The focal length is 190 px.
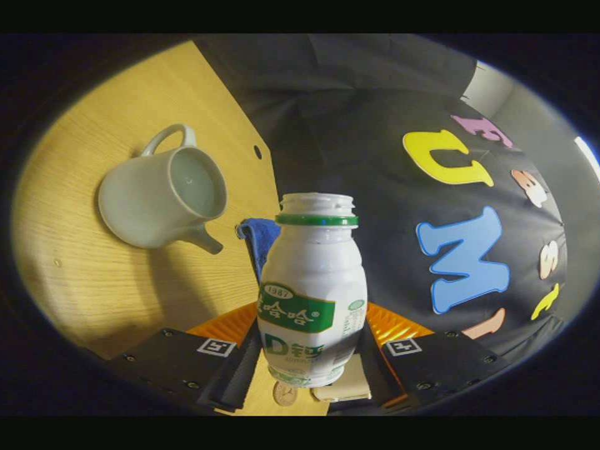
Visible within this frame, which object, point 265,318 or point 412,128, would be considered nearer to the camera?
point 265,318

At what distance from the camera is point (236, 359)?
2.37 inches

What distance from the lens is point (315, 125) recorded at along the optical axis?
1.875 ft

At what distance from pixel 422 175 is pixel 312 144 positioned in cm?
38.8

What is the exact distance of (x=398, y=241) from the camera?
0.466 m

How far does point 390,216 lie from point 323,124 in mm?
421

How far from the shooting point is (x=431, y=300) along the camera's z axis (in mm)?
406

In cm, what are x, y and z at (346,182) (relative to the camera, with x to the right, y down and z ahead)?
(13.8, -14.5, 54.3)

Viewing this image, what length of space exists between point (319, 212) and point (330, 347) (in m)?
0.081

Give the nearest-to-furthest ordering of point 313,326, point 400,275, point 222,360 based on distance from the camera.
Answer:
point 222,360 → point 313,326 → point 400,275

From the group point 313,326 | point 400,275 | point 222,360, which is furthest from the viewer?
point 400,275

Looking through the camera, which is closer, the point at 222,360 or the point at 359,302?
the point at 222,360

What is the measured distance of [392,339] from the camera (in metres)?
0.072

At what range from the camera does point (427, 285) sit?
41.9 centimetres

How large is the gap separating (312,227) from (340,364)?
0.346 ft

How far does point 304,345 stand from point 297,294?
1.44 inches

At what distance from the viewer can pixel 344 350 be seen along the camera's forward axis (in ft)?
0.284

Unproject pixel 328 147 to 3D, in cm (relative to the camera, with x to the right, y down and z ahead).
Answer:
(9.7, -30.1, 59.0)

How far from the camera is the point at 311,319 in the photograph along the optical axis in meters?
0.077

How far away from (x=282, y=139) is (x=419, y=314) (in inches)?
30.76

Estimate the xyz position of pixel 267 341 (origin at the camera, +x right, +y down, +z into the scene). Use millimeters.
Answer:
(-20, 78, 90)

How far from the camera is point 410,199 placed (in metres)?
0.490
